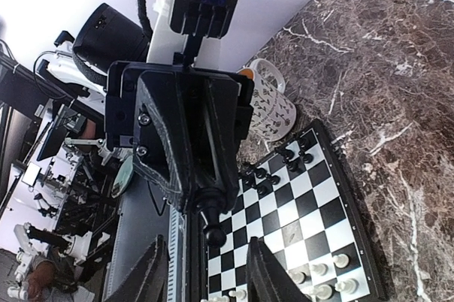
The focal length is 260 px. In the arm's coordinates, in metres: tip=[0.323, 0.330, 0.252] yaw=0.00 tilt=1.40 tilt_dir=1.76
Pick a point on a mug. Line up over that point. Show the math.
Mug: pixel (274, 116)
Spot straight below the gripper: (372, 284)
Gap right in the picture ≈ -0.044 m
Gap up in the picture ≈ 0.287 m
Picture right, in the arm's axes = (cos(yaw), sin(yaw)) = (cos(0.00), sin(0.00)) = (1.000, 0.000)
Picture up, in the arm's axes = (-sin(yaw), cos(yaw)) = (0.000, 1.000)
Move = gap right × picture right + gap up × picture up = -0.044 × (1.000, 0.000) + 0.287 × (0.000, 1.000) = (-0.044, 0.287) m
New position = tip + move = (0.323, 0.330) + (-0.044, 0.287) = (0.279, 0.617) m
Length of the move = √((-0.044)² + 0.287²) = 0.290 m
Lined up to begin with (within 0.02 m)? 0.290 ≥ 0.02, so no
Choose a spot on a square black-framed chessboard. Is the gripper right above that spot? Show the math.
Square black-framed chessboard: pixel (306, 218)
Spot straight below the gripper: (372, 284)
Gap right in the picture ≈ -0.059 m
Gap up in the picture ≈ 0.115 m
Picture right, in the arm's axes = (cos(yaw), sin(yaw)) = (cos(0.00), sin(0.00)) = (1.000, 0.000)
Picture up, in the arm's axes = (-sin(yaw), cos(yaw)) = (0.000, 1.000)
Move = gap right × picture right + gap up × picture up = -0.059 × (1.000, 0.000) + 0.115 × (0.000, 1.000) = (-0.059, 0.115) m
New position = tip + move = (0.323, 0.330) + (-0.059, 0.115) = (0.264, 0.445) m
Length of the move = √((-0.059)² + 0.115²) = 0.129 m
Lined up (within 0.02 m)? 0.129 ≥ 0.02, so no
